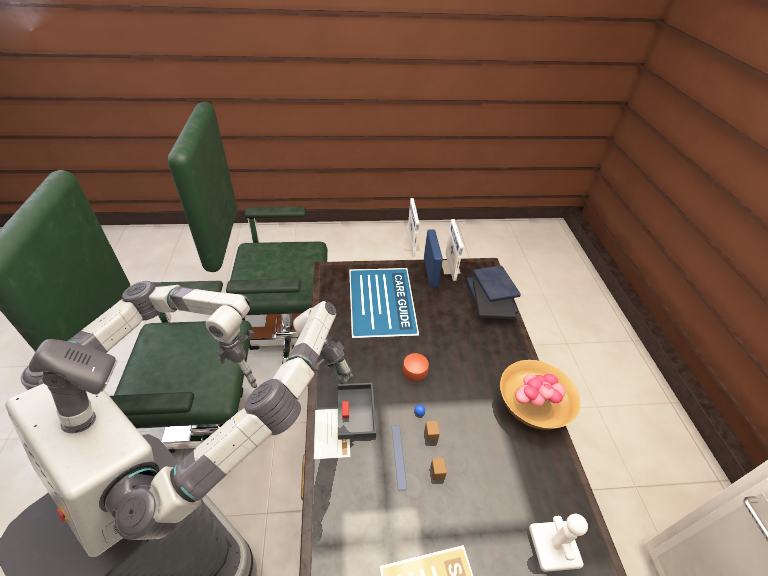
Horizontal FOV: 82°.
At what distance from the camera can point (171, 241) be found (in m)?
3.405

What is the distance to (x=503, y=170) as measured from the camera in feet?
11.387

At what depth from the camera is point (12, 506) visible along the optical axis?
2.011 metres

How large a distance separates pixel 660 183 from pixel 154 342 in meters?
3.114

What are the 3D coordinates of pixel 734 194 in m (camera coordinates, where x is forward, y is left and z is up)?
(2.318, -1.852, 0.494)

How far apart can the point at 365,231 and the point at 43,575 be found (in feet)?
9.330

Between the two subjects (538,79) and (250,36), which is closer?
(250,36)

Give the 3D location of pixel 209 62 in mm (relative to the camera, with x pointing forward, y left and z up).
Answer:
(2756, 1096, 1417)

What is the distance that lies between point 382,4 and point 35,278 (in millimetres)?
2348

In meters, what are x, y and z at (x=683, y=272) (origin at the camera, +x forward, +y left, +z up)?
(2.627, -1.793, 0.093)

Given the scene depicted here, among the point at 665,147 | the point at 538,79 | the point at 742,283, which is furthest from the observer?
the point at 538,79

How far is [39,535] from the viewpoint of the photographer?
1.174 metres

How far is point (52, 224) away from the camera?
1.400 m

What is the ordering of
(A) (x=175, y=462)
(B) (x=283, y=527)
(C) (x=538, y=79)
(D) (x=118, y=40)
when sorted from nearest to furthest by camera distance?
(A) (x=175, y=462) → (B) (x=283, y=527) → (D) (x=118, y=40) → (C) (x=538, y=79)

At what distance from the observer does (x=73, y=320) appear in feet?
4.899

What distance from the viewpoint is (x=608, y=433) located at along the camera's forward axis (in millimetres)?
2389

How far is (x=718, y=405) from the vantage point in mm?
2457

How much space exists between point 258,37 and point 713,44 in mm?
2605

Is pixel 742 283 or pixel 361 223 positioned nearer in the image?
pixel 742 283

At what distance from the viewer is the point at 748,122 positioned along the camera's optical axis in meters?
2.226

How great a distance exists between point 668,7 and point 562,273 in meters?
1.793

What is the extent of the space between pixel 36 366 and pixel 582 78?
132.73 inches

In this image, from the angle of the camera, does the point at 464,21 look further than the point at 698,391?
Yes
